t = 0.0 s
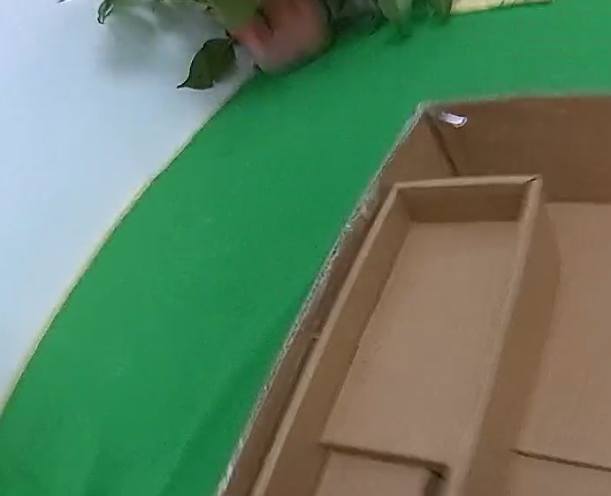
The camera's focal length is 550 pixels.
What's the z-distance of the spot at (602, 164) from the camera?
roughly 10.1 in
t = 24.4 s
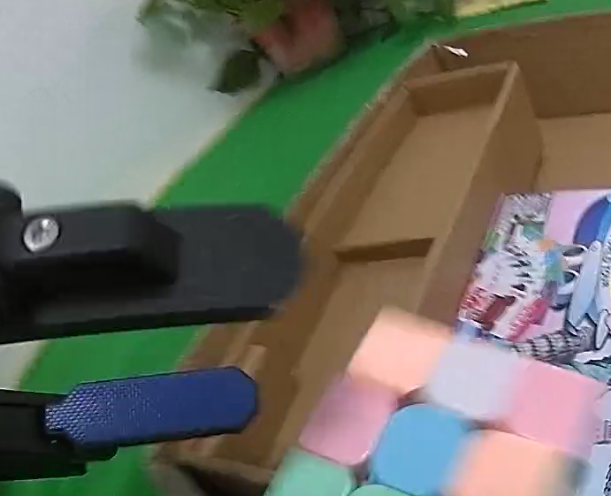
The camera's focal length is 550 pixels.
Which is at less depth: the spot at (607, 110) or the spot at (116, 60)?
the spot at (607, 110)
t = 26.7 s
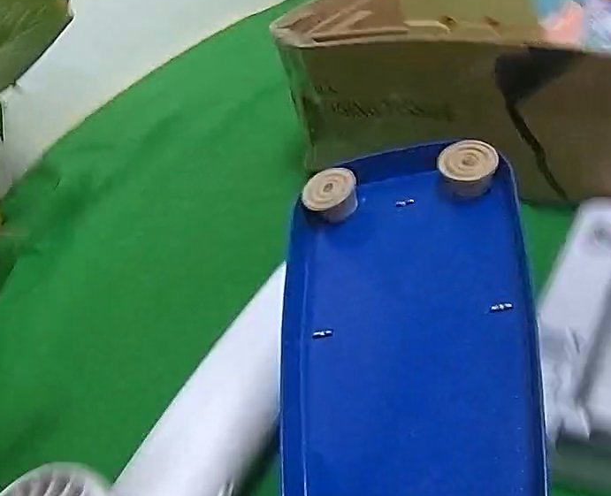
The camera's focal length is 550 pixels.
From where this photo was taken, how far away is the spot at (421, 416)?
roughly 3.9 in
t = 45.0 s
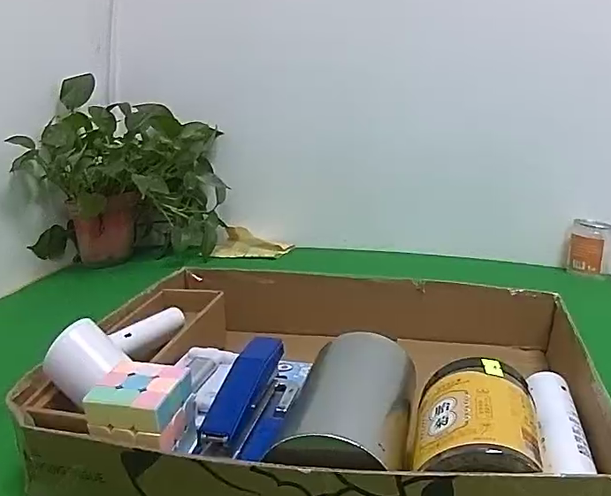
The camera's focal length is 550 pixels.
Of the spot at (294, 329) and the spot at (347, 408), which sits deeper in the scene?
the spot at (294, 329)
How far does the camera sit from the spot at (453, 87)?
roughly 39.5 in
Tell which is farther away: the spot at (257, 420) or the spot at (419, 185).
the spot at (419, 185)
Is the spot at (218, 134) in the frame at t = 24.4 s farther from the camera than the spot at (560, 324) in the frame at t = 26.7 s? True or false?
true
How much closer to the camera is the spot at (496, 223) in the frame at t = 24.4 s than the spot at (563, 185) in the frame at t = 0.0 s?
1.9 in
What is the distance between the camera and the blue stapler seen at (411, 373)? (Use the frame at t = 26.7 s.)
roughly 4.2 in
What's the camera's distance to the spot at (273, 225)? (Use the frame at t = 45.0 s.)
roughly 45.3 in
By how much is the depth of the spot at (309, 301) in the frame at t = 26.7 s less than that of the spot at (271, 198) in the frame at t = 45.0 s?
39.8 in
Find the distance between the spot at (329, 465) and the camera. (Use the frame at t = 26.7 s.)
roughly 4.0 in
